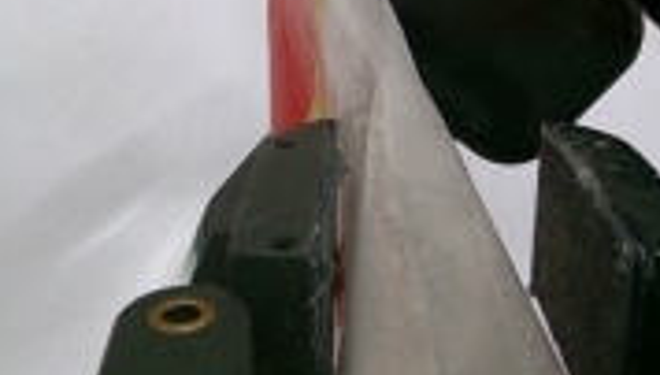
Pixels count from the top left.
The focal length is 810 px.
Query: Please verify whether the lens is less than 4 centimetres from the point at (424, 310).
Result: nope
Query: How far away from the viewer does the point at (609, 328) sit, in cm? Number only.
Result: 8.3
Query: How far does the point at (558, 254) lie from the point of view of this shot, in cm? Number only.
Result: 9.9
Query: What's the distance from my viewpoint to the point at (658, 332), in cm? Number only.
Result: 7.9
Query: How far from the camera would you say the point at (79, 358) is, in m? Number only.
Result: 0.280
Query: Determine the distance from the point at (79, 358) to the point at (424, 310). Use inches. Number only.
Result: 8.8
